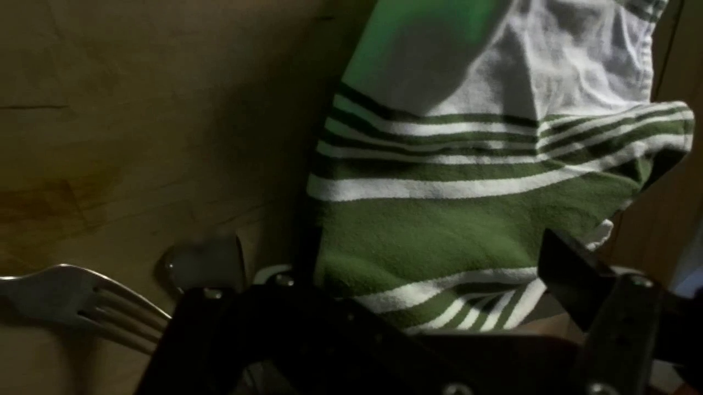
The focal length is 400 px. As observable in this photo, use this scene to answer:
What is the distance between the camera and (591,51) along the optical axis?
1.008 ft

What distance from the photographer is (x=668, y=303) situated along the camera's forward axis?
11.2cm

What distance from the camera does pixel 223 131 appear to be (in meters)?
0.181

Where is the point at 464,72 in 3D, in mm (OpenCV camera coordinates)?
(55, -63, 199)

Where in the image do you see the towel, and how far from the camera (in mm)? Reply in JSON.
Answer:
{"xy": [433, 227], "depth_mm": 251}

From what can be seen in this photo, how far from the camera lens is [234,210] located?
0.652 ft

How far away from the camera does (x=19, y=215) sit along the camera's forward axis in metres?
0.151

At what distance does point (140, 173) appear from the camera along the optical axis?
169mm

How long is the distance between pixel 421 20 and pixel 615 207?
20.1cm

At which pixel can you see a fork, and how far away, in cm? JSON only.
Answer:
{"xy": [63, 293], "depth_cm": 16.6}

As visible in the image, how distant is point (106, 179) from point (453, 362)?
0.149 metres

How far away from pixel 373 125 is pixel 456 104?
0.254 ft

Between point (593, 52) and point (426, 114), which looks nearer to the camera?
point (426, 114)

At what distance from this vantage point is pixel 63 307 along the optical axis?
16.8 cm

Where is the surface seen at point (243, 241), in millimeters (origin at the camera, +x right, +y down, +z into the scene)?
(-56, 22, 207)

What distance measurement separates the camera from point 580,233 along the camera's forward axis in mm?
270

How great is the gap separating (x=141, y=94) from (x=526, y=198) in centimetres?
24.6

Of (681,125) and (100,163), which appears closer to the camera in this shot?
(100,163)

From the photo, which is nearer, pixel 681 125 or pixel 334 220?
pixel 334 220
